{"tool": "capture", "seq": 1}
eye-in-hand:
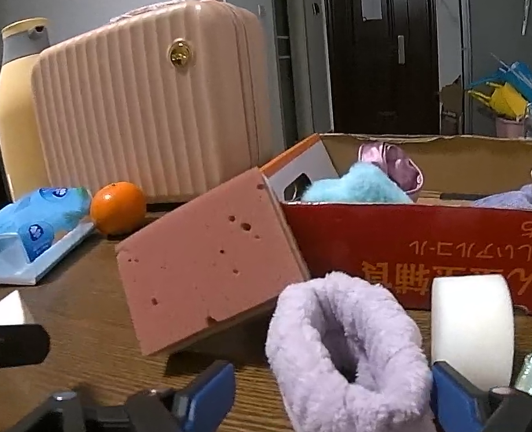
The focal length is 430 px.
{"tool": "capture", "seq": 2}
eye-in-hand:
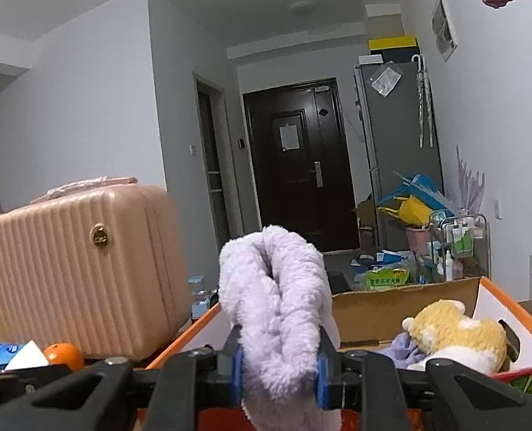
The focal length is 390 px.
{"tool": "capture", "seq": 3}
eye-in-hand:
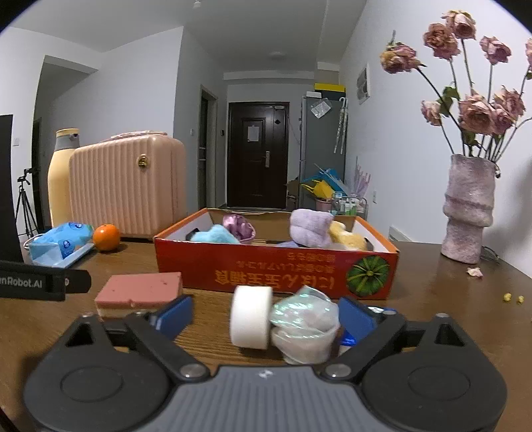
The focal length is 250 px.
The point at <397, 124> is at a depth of 1277mm.
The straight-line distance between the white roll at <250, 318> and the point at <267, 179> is 4761mm.
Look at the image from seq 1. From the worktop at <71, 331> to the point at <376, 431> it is 246mm.
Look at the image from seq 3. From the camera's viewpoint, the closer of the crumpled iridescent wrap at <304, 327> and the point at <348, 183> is the crumpled iridescent wrap at <304, 327>.
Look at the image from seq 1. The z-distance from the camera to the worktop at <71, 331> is 289mm.
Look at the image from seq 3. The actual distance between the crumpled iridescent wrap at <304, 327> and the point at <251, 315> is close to 50mm.
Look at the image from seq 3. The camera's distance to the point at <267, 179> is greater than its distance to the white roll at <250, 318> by 4588mm.
